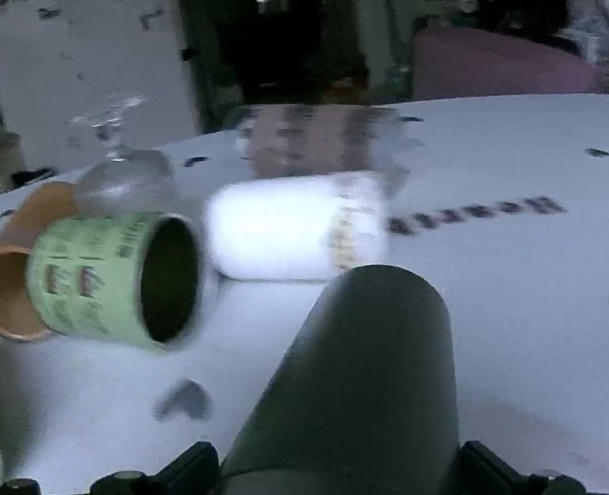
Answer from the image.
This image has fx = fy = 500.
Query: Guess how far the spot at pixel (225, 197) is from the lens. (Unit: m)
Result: 0.29 m
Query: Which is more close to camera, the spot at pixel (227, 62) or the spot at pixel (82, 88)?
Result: the spot at pixel (82, 88)
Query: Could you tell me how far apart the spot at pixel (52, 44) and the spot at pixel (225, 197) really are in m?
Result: 2.79 m
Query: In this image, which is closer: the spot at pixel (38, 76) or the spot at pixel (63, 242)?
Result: the spot at pixel (63, 242)
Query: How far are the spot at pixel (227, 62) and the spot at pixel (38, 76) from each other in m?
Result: 1.61 m
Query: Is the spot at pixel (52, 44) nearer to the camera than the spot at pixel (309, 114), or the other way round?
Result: the spot at pixel (309, 114)
